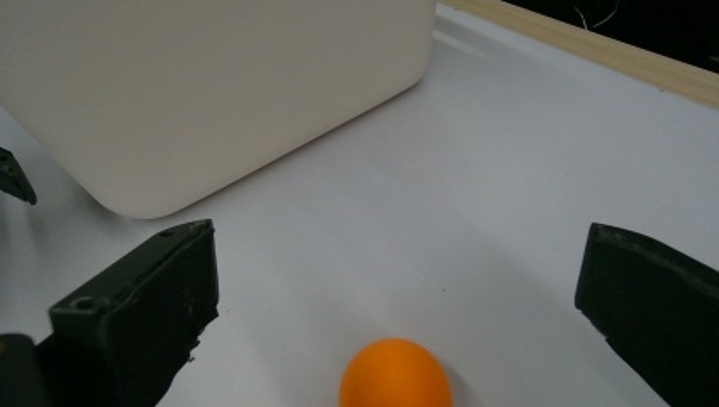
What distance is the spot at (511, 200) from the camera at?
around 21.2 cm

What's nearer the camera in this picture, the spot at (462, 368) or the spot at (334, 212)?
the spot at (462, 368)

Depth estimate for the spot at (92, 104), please.
around 15.2 cm

Check whether the distance from the camera to the spot at (112, 195) exceeds 40 cm. (Y/N)
N

How far would I have to move to get from the spot at (462, 368) to the spot at (560, 260) in a straight line?
around 7.7 cm

If you measured straight from the spot at (282, 167) to the spot at (92, 104) with a ruler, what would you get?
around 10.9 cm

